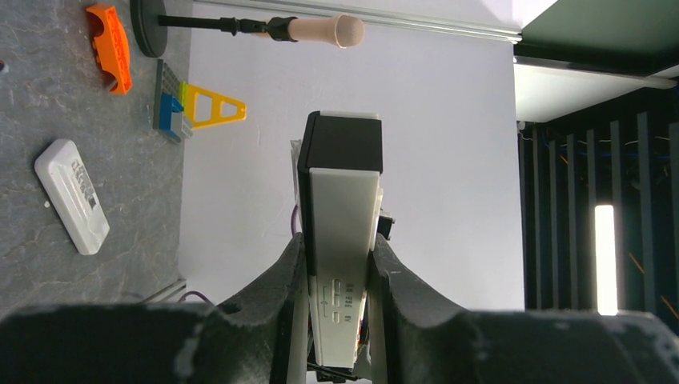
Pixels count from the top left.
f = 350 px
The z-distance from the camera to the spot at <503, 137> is 103 cm.
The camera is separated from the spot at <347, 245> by 11 cm.
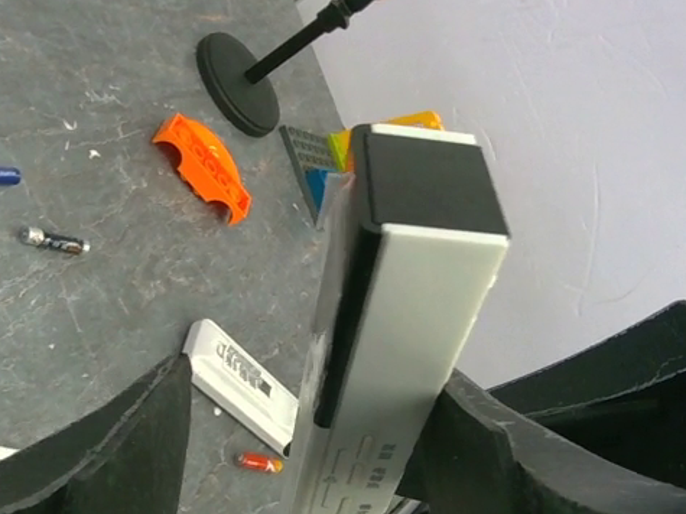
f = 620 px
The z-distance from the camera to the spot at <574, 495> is 7 cm.
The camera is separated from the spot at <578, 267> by 83 cm.
